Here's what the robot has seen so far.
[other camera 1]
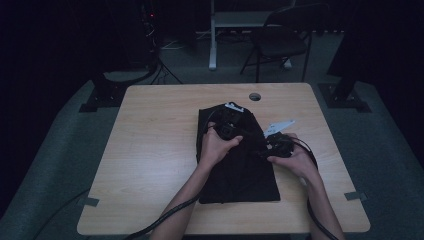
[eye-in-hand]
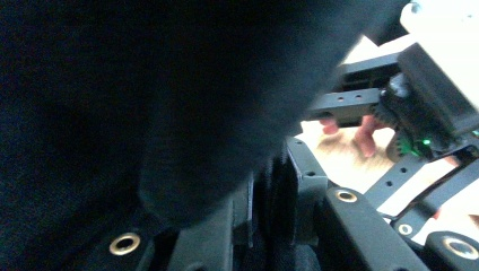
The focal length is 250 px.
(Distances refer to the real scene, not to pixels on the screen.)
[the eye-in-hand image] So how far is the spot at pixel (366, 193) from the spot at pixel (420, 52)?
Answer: Roughly 0.082 meters
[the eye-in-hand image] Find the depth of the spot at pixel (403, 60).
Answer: Roughly 0.139 meters
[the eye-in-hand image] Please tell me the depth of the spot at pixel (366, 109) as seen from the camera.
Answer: Roughly 0.151 meters
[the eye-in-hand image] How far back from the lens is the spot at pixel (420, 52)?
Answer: Roughly 0.131 meters
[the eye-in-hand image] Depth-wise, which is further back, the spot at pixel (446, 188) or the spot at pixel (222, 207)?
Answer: The spot at pixel (446, 188)
